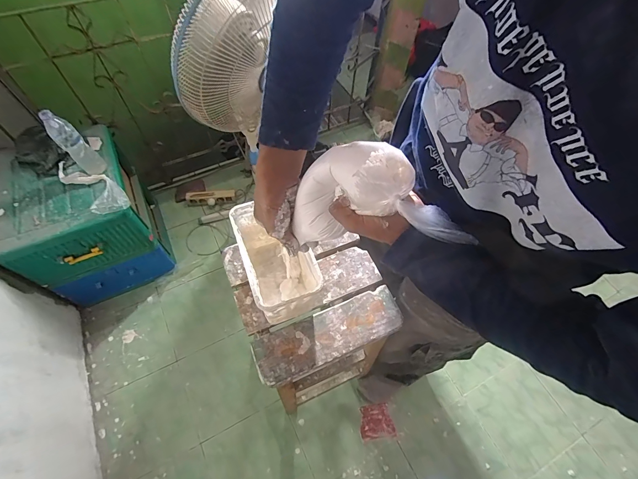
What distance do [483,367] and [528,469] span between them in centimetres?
33.5

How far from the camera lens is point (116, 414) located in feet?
3.627

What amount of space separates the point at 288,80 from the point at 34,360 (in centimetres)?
115.4

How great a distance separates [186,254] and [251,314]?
94.2 cm

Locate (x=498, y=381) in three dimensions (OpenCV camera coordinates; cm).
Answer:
(68.9, 54.4, 122.3)

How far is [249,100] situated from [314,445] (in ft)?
3.655

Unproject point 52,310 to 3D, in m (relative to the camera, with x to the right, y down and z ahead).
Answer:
(-0.918, 0.244, 1.096)

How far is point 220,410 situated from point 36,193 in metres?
0.939

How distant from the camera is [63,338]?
1.111 metres

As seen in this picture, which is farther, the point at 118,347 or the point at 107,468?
the point at 118,347

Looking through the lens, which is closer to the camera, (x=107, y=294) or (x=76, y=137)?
(x=76, y=137)

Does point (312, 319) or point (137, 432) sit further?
point (137, 432)

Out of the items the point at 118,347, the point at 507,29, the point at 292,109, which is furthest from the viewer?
the point at 118,347

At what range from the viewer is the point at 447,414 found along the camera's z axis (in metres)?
1.170

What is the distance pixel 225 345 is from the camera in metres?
1.257

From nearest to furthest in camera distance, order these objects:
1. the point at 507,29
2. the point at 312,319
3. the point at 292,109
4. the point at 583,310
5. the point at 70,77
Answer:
1. the point at 507,29
2. the point at 583,310
3. the point at 292,109
4. the point at 312,319
5. the point at 70,77

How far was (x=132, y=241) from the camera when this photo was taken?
1.112 meters

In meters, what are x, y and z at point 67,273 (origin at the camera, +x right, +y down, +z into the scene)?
(-0.836, 0.113, 1.057)

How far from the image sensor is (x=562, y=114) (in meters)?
0.205

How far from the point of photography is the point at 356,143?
0.354 metres

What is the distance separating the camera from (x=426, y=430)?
3.736 feet

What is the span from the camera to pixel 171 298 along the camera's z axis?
1.321 meters

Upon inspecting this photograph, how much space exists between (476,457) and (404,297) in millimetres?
896
